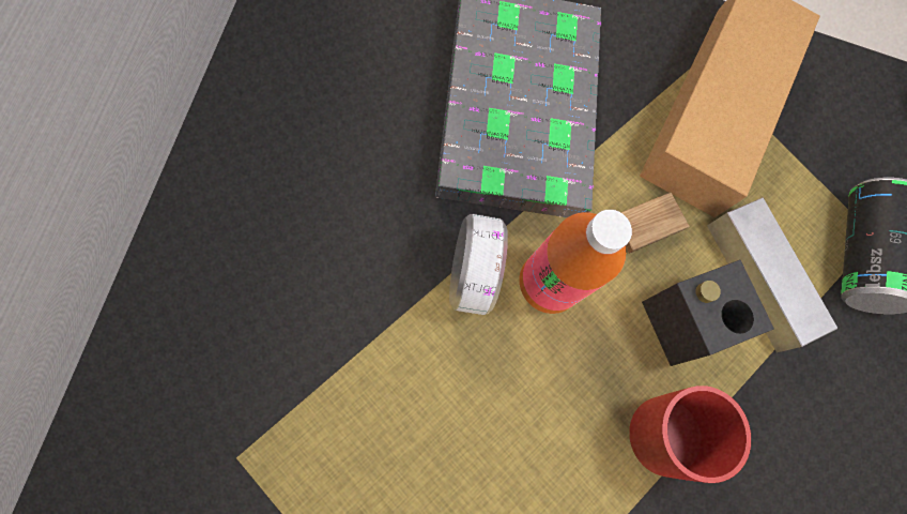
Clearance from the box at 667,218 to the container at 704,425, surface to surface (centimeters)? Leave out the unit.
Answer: 13.7
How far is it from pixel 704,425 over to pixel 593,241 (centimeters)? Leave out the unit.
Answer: 23.7
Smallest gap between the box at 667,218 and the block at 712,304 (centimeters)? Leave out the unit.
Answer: 4.8
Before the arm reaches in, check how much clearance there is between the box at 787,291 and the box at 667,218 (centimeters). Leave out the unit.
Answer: 2.5
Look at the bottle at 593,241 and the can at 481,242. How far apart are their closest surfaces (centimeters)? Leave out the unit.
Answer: 3.0
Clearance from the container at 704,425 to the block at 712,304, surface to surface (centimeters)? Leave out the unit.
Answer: 2.6
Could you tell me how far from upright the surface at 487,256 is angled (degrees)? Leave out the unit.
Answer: 84
